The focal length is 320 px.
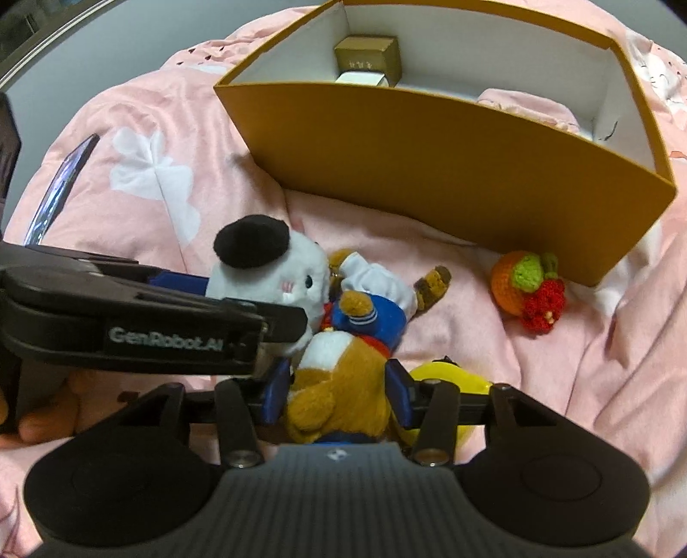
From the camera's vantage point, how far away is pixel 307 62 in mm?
264

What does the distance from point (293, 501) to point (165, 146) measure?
12.25 inches

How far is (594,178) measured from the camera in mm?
118

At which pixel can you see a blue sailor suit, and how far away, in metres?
(386, 324), 0.170 metres

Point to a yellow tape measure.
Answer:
[451,378]

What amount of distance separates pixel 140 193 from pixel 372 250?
0.190m

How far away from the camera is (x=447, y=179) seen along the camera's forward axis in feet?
0.600

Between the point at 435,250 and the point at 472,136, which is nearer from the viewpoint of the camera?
the point at 472,136

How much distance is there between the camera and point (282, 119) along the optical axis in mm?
201

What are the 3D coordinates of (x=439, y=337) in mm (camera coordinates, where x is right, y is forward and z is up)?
(62, 189, -31)

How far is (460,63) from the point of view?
274mm

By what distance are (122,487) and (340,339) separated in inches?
4.20

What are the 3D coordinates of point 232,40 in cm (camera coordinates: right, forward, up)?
(-21.2, 47.7, 49.7)

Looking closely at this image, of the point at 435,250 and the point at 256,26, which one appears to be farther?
the point at 256,26

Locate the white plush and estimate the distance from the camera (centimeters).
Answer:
(292, 275), 15.6 centimeters

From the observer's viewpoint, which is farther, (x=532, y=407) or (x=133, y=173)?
(x=133, y=173)

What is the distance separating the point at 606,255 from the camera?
151 mm

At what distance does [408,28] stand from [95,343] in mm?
384

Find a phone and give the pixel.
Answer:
[60, 185]

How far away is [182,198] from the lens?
0.229 meters

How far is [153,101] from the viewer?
0.894ft
